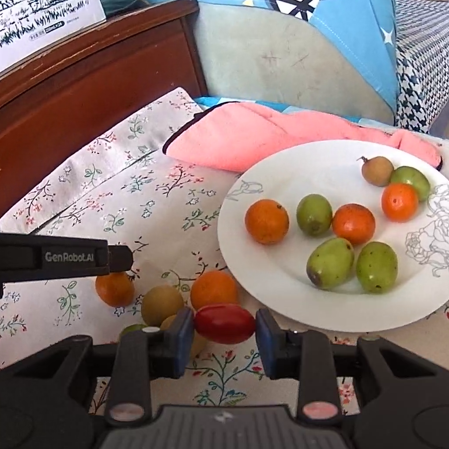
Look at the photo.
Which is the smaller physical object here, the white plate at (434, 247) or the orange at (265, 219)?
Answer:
orange
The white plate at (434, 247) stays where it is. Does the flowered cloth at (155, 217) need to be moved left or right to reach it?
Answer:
right
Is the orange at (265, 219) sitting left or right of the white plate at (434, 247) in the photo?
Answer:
left
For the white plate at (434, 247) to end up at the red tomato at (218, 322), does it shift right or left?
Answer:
left
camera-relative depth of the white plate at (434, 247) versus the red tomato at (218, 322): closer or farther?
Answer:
farther
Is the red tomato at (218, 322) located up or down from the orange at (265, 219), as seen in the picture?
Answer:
down
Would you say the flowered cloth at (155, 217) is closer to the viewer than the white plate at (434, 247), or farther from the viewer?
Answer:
farther
